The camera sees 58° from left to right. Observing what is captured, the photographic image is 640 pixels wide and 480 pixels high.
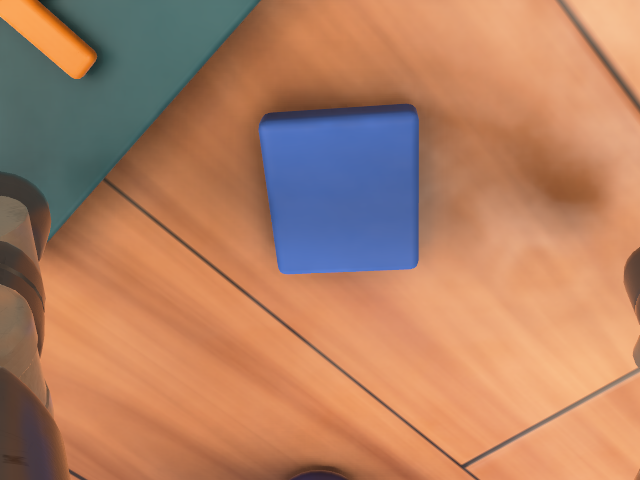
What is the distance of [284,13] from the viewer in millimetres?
164

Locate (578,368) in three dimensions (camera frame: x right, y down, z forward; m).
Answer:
(0.101, 0.050, 0.224)

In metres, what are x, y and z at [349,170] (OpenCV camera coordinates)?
(0.009, -0.021, 0.174)

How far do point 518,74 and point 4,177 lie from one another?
14.7 cm

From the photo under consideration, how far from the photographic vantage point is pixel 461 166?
185 millimetres

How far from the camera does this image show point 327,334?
0.222 metres

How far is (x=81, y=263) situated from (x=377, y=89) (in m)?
0.125

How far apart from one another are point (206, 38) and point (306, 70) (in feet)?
0.102

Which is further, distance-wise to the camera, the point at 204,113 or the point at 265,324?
the point at 265,324

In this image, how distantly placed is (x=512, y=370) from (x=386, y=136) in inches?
4.54

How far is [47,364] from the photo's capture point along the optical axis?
23.8 cm

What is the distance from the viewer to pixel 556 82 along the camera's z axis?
170 mm

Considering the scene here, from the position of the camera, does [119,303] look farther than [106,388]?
No

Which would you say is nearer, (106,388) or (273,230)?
(273,230)

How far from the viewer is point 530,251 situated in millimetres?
199

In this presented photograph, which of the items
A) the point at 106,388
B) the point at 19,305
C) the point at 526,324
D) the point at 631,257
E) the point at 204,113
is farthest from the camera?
the point at 106,388

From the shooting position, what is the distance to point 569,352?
220 millimetres

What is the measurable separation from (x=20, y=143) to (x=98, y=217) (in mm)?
36

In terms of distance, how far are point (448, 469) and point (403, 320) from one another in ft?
0.286

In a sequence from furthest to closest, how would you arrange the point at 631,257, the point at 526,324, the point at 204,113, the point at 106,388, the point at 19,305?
the point at 106,388, the point at 526,324, the point at 204,113, the point at 631,257, the point at 19,305

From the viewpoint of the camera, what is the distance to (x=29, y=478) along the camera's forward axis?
77 mm

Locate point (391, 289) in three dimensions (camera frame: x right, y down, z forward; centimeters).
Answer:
(2.6, 1.8, 21.0)

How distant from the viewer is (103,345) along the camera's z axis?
0.231m
